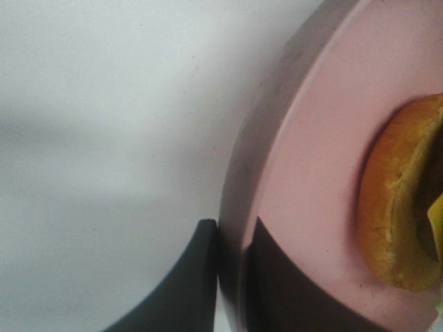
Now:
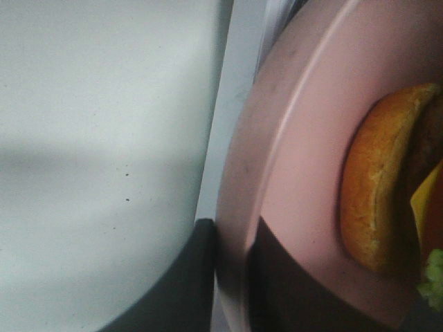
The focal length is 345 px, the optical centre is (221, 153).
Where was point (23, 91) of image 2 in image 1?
out of view
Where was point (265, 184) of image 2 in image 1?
moved
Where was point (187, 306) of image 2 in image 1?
on the gripper
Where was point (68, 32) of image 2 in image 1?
out of view
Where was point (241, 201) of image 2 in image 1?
moved
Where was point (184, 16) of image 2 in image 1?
out of view
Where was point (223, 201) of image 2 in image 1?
moved
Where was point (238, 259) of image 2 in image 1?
on the gripper
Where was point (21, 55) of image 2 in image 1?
out of view
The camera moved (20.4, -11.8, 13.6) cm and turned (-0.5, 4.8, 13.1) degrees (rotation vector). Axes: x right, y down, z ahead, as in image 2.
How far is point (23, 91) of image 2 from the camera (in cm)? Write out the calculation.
Same point in image 1: out of view, so can't triangulate
Depth: about 13.4 cm
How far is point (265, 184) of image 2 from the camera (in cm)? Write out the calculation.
Same point in image 1: it moved, so can't triangulate
Depth: about 8.7 cm
